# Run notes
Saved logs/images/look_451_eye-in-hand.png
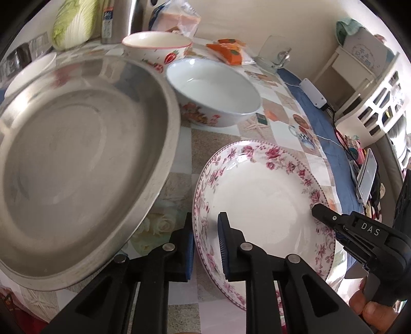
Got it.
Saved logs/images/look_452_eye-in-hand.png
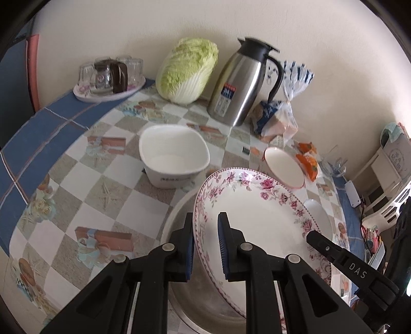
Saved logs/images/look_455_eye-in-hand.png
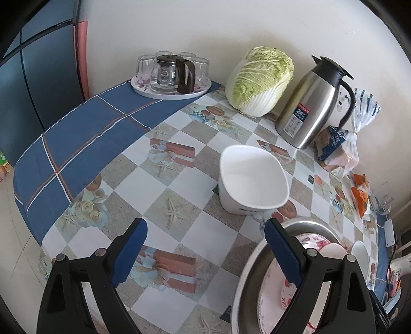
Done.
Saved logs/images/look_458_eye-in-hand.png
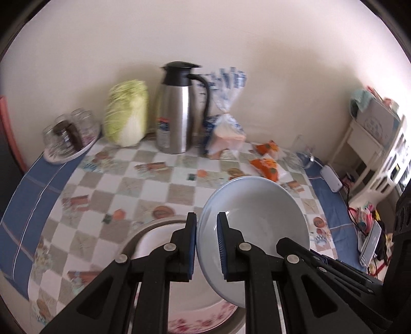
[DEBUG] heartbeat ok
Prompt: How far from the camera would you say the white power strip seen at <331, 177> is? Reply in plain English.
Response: The camera is separated from the white power strip seen at <331, 177> by 498 millimetres.

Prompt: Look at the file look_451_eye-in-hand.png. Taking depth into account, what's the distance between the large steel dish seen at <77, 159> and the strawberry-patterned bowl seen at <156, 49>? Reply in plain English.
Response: distance from the large steel dish seen at <77, 159> to the strawberry-patterned bowl seen at <156, 49> is roughly 169 millimetres

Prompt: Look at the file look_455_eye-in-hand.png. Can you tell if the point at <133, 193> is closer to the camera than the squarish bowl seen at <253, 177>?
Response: yes

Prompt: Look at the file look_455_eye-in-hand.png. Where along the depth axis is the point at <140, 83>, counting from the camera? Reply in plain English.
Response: Looking through the camera, the point at <140, 83> is about 415 millimetres away.

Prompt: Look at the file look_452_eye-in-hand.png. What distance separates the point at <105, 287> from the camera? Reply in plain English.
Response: Judging by eye, the point at <105, 287> is 47 millimetres from the camera.

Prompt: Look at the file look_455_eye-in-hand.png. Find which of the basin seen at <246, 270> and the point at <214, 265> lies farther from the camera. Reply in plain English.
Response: Ranking the basin seen at <246, 270> and the point at <214, 265> by depth, the farther comes out as the point at <214, 265>.

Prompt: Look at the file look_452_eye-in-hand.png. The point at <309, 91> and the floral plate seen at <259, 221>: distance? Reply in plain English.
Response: From the point at <309, 91> to the floral plate seen at <259, 221> it is 543 millimetres.

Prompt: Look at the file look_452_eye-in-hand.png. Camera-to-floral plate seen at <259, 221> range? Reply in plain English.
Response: From where the picture was taken, the floral plate seen at <259, 221> is about 170 millimetres away.

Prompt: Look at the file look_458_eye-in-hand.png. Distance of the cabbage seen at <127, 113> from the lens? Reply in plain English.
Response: The range from the camera to the cabbage seen at <127, 113> is 374 millimetres.

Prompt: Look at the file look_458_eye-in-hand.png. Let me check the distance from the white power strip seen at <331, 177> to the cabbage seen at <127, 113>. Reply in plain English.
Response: The direct distance between the white power strip seen at <331, 177> and the cabbage seen at <127, 113> works out to 771 millimetres.

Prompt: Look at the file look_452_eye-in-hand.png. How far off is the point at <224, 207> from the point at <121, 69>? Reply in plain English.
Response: A string stretched from the point at <121, 69> to the point at <224, 207> would measure 456 millimetres.

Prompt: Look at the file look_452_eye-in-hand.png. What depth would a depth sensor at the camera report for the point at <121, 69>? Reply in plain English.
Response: Looking through the camera, the point at <121, 69> is about 325 millimetres away.

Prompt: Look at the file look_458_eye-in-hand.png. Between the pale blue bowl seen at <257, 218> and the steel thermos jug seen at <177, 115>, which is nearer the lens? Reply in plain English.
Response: Between the steel thermos jug seen at <177, 115> and the pale blue bowl seen at <257, 218>, the one closer to the camera is the pale blue bowl.

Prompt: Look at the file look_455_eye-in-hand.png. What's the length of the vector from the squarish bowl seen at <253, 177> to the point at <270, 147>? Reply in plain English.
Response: The distance separating the squarish bowl seen at <253, 177> and the point at <270, 147> is roughly 130 millimetres.

